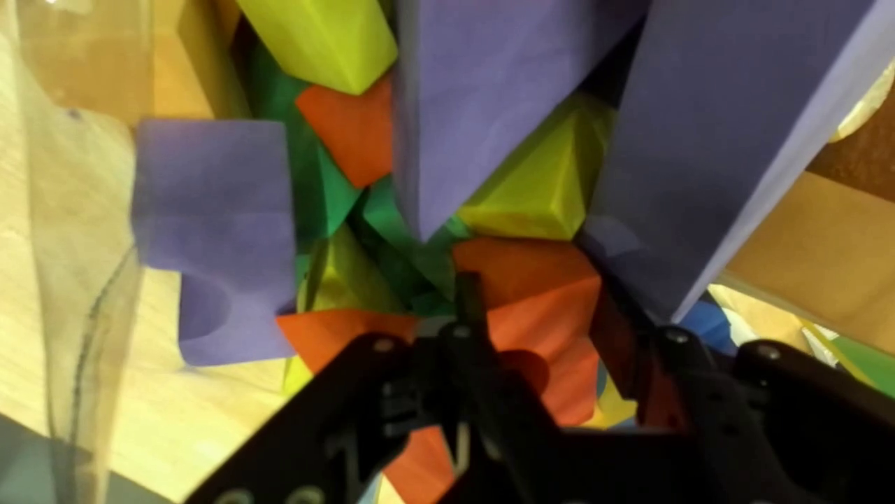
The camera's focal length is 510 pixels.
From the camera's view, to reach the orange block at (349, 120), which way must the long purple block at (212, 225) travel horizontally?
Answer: Right
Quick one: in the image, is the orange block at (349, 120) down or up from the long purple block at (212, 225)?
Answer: Up
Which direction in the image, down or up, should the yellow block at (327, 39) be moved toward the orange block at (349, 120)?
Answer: Down
